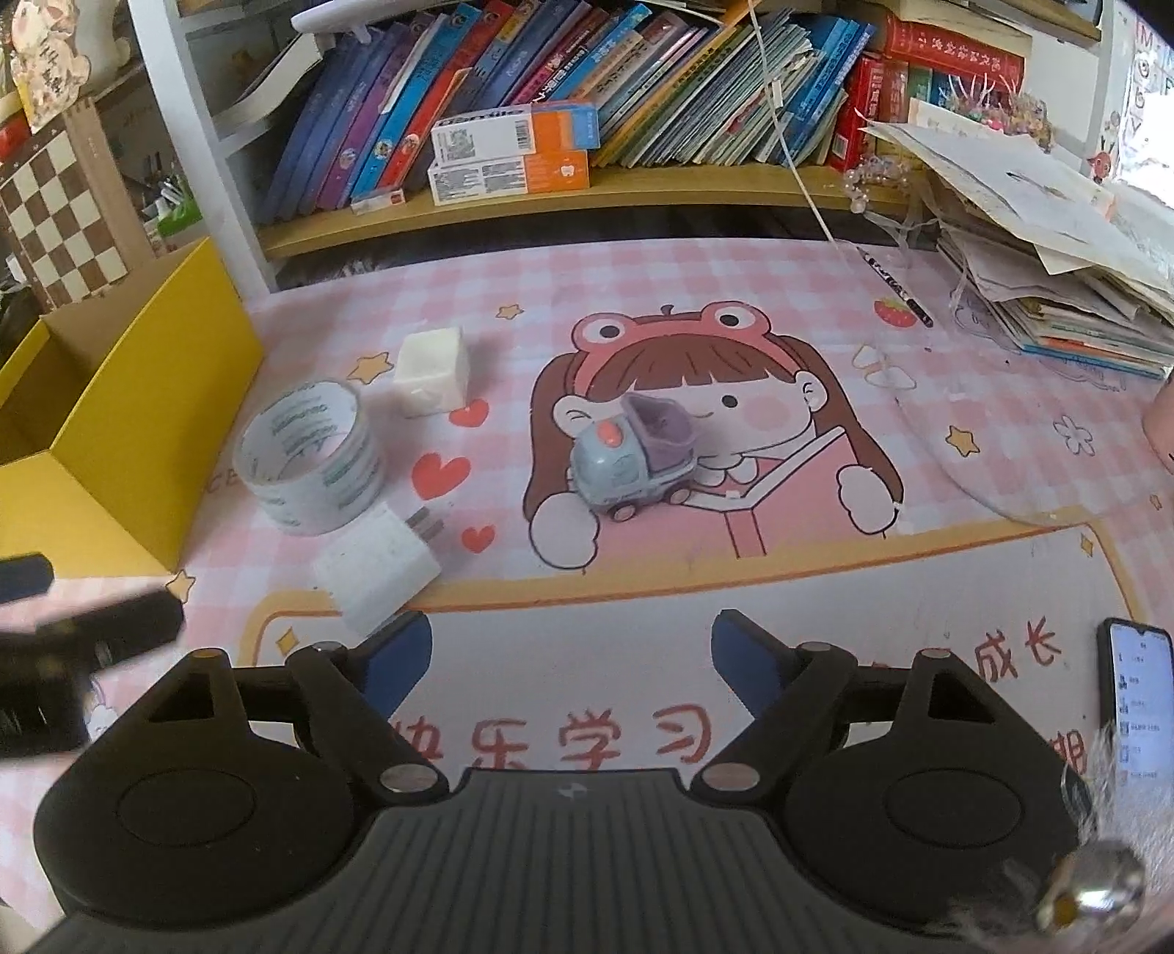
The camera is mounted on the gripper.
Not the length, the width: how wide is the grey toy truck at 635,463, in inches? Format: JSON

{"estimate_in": 1.9}

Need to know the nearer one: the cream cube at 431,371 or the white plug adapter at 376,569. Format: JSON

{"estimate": "white plug adapter"}

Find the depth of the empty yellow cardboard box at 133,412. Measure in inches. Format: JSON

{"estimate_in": 9.4}

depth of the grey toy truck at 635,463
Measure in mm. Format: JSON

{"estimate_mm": 246}

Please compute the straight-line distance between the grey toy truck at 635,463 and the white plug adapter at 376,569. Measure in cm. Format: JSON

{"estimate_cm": 12.6}

